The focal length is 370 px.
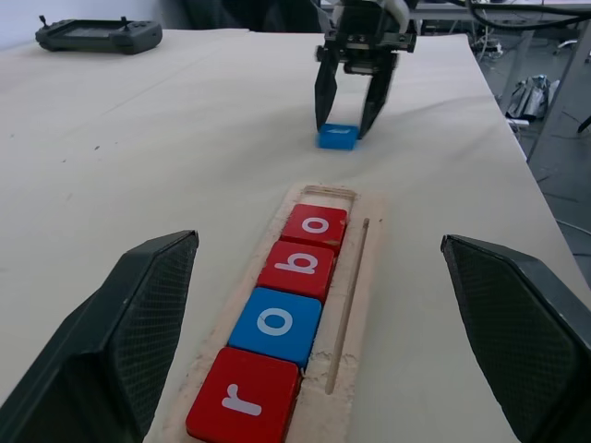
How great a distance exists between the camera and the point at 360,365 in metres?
0.138

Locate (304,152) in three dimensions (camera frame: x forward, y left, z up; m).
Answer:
(0.279, -0.007, 0.054)

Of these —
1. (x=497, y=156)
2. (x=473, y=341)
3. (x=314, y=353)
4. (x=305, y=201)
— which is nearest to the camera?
(x=473, y=341)

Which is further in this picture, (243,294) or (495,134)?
(495,134)

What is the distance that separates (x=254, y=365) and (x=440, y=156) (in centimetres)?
21.5

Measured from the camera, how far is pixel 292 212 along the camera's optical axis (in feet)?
0.673

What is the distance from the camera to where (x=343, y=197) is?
0.221m

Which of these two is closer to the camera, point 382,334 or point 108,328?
point 108,328

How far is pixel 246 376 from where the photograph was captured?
122 millimetres

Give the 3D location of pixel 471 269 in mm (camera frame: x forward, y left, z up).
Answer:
(88, -43, -11)

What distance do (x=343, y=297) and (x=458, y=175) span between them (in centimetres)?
14.7

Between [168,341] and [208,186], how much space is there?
172 mm

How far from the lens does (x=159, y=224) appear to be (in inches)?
8.27

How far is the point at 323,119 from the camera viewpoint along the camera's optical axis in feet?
0.982

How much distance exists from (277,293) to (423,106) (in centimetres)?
27.7

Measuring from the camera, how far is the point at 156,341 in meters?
0.073

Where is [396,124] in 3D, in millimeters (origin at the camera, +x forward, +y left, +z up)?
(315, -88, 87)

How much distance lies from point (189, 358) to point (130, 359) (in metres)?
0.086

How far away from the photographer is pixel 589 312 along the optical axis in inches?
2.46

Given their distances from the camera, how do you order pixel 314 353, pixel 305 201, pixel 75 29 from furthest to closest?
pixel 75 29 > pixel 305 201 > pixel 314 353

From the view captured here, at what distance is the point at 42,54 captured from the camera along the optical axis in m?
0.580

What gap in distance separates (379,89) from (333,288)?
7.88 inches

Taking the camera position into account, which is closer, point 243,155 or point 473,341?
point 473,341
